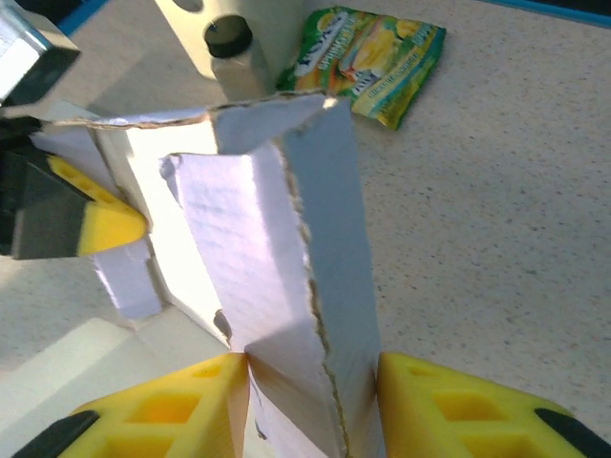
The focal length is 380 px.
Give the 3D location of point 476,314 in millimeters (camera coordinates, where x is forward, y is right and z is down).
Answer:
(291, 133, 64)

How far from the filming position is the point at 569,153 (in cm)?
33.2

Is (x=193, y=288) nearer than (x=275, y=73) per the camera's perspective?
Yes

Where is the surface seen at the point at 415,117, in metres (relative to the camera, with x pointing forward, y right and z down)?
(0.381, 0.111, -0.118)

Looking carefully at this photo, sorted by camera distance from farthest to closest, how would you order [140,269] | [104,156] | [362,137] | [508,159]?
[362,137] > [508,159] > [140,269] > [104,156]

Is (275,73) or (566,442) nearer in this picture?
(566,442)

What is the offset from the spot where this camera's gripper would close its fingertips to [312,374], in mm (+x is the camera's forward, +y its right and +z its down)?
(-16, 0, -5)

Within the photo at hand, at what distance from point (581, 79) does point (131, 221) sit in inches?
16.67

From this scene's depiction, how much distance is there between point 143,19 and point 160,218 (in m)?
0.490

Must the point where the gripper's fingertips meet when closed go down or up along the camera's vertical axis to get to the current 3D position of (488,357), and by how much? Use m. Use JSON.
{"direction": "down", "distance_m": 0.058}

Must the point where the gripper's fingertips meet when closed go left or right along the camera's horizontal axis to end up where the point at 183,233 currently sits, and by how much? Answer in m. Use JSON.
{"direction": "left", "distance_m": 0.070}

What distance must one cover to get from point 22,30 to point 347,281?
0.201m

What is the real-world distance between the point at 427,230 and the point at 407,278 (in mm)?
48

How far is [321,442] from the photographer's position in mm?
92

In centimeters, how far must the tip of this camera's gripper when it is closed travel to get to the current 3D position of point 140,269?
18.6

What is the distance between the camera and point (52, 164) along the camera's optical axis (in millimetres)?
204

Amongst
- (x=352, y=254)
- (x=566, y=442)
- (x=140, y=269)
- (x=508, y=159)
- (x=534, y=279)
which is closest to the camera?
(x=566, y=442)

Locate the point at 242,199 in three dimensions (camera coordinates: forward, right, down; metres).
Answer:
(0.063, -0.011, -0.006)

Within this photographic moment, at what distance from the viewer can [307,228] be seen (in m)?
0.062

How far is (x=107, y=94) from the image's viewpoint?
49.8 cm

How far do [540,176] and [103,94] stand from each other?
52.9 centimetres

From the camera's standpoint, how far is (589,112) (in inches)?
13.57

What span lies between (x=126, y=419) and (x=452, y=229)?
1.006 ft

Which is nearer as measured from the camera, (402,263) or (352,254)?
(352,254)

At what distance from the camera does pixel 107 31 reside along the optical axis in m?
0.563

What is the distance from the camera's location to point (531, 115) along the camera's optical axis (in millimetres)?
355

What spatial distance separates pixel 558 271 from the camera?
0.292 meters
